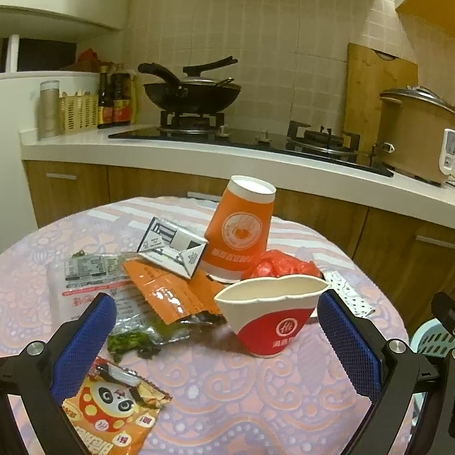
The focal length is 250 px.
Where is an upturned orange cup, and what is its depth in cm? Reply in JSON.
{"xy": [242, 231], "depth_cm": 27.2}
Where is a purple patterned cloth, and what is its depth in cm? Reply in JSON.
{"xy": [217, 396], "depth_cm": 17.7}
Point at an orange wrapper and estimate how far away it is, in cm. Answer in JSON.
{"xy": [164, 293], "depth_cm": 20.4}
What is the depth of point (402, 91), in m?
0.466
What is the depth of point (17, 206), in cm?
66.3
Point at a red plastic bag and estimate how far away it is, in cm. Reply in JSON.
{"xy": [279, 268], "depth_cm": 24.0}
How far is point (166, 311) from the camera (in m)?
0.190
